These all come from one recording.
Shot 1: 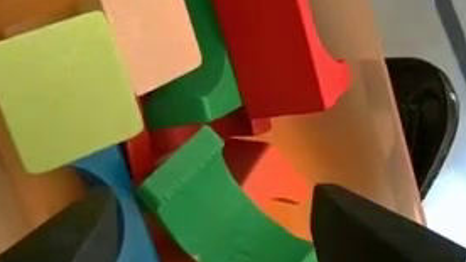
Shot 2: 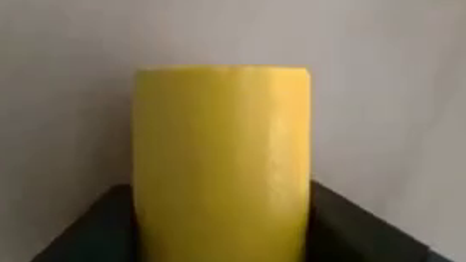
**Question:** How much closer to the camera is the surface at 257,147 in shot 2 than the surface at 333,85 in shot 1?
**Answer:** 10.3 cm

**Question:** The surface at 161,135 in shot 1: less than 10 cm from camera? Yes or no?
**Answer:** No

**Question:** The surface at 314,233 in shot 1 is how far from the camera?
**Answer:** 11.0 cm

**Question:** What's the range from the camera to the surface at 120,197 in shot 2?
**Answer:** 9.7 cm

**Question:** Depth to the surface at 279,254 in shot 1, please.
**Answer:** 18.0 cm

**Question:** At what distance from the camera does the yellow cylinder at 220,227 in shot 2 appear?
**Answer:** 8.4 cm

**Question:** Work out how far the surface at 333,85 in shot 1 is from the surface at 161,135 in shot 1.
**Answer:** 6.0 cm

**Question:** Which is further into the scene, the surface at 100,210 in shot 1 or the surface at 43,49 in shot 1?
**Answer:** The surface at 43,49 in shot 1

